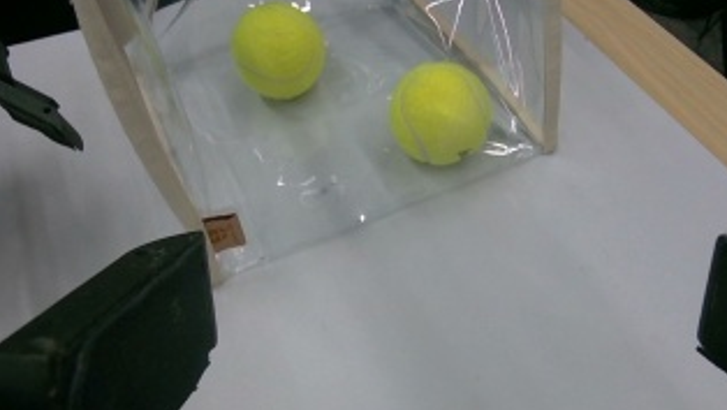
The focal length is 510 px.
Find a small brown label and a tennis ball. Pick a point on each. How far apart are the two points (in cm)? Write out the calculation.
Small brown label: pixel (225, 232), depth ≈ 27.2 cm
Tennis ball: pixel (276, 38), depth ≈ 34.6 cm
Difference in the image plane ≈ 13.2 cm
Depth difference = 34.6 − 27.2 = 7.4 cm
Distance = √(difference in the image plane² + depth difference²) = √(13.2² + 7.4²) = 15.1 cm
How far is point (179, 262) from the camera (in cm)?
7.6
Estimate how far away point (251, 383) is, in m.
0.271
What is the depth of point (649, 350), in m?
0.283
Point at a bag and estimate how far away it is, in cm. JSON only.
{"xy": [278, 170], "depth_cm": 34.8}
